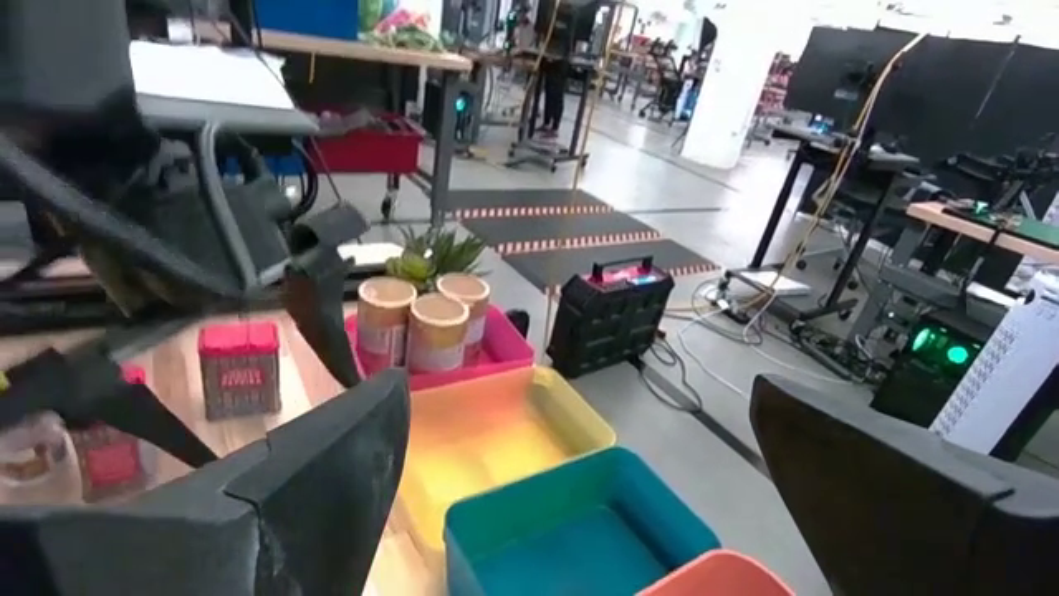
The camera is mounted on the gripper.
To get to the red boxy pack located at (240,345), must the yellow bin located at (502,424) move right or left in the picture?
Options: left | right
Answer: left
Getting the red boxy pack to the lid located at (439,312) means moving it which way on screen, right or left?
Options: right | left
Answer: right
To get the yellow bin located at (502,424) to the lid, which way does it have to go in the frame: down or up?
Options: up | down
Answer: up
